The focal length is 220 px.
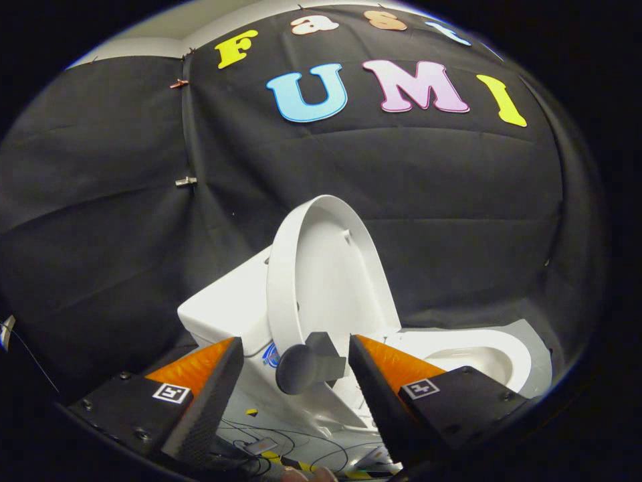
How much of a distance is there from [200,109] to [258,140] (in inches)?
19.41

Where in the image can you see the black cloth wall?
[97,234]

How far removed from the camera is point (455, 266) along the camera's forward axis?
2.570 feet

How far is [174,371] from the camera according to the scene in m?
0.077

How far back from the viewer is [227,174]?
0.955 meters

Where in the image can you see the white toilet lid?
(324, 268)

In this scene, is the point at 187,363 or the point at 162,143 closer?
the point at 187,363

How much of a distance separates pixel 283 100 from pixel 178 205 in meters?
0.770

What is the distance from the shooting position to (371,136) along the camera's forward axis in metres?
0.698

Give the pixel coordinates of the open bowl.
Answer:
(485, 358)

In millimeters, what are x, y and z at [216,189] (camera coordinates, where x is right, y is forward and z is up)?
(-531, 1011, 310)

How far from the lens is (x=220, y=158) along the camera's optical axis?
3.041ft

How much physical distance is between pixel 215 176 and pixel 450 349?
1231 mm

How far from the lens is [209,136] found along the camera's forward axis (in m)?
0.884

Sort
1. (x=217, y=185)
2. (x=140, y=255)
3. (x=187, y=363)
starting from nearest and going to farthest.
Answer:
(x=187, y=363), (x=140, y=255), (x=217, y=185)

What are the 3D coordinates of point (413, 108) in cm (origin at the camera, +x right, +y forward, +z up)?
(35.2, 60.3, 55.2)

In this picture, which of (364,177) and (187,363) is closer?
(187,363)

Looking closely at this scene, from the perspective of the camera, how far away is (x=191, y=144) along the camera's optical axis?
0.907m

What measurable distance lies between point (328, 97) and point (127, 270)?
1.204 m

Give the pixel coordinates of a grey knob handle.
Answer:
(305,365)

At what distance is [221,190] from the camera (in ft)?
3.298
